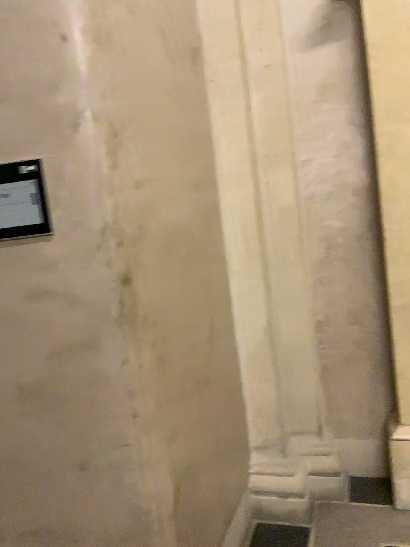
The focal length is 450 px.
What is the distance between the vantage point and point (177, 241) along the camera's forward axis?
1757mm

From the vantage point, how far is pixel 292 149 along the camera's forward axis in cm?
241

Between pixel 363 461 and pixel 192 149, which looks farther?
pixel 363 461

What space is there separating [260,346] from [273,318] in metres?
0.18

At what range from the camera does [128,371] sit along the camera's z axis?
51.7 inches

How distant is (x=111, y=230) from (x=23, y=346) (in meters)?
0.42

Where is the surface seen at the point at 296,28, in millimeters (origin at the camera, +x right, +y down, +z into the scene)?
(479, -1236, 2346)

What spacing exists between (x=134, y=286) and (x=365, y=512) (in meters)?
1.70

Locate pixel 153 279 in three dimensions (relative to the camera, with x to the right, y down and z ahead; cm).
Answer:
(-17, 4, 153)

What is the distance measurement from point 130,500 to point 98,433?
22 cm

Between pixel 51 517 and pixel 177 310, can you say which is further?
pixel 177 310

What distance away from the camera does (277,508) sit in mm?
2201

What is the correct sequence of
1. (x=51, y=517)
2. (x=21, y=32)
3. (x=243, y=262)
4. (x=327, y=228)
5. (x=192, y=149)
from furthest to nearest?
1. (x=327, y=228)
2. (x=243, y=262)
3. (x=192, y=149)
4. (x=51, y=517)
5. (x=21, y=32)

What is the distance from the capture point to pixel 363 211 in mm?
2348

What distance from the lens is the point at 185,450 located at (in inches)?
64.2

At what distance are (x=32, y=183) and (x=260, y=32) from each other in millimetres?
1555

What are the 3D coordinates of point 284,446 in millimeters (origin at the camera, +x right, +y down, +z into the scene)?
(419, 938, 2383)

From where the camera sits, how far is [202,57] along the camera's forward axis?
2.13 meters

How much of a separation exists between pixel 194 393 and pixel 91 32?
50.7 inches

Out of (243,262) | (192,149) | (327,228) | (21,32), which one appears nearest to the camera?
(21,32)

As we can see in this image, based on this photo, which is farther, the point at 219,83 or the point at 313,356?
the point at 313,356

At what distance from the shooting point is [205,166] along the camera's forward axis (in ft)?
7.07

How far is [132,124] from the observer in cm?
147
